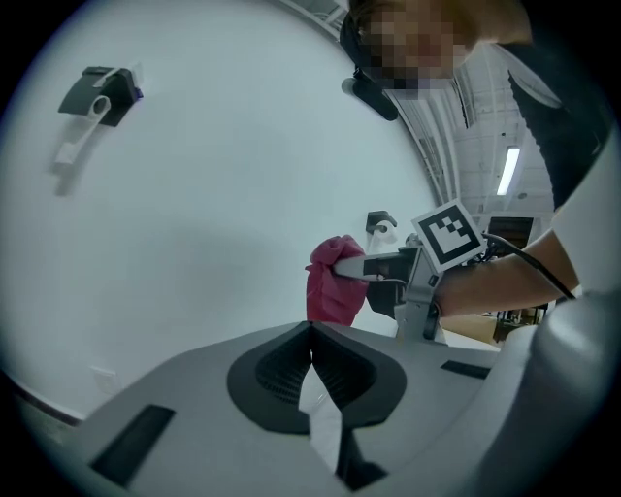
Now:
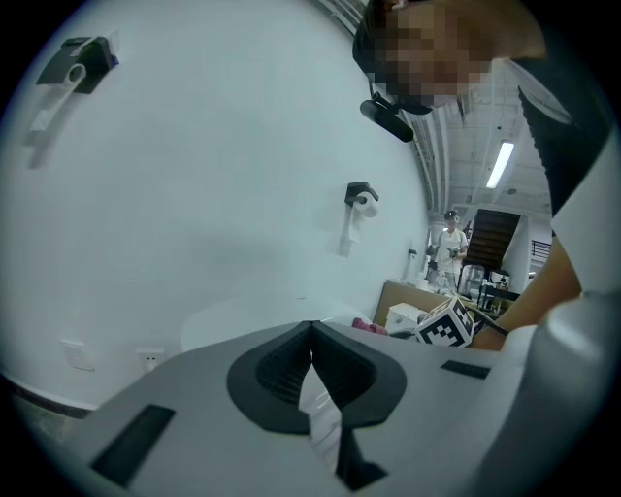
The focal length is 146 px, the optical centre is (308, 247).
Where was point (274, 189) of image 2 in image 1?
[304, 227]
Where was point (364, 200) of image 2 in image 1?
[384, 229]
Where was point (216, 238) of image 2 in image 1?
[254, 277]
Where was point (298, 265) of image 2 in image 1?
hidden
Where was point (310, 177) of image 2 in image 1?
[335, 211]
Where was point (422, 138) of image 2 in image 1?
[430, 154]
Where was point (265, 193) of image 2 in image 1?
[296, 231]
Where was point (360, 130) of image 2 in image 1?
[375, 157]
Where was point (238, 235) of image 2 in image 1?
[273, 272]
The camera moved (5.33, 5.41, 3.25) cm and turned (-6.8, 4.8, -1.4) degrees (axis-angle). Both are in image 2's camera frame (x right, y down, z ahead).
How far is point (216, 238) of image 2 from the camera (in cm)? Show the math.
Same point in image 1: (254, 277)
Lens distortion: too large to triangulate
Depth: about 33.5 cm
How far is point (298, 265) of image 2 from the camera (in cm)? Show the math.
Same point in image 1: hidden, so can't triangulate
Depth: about 52.7 cm
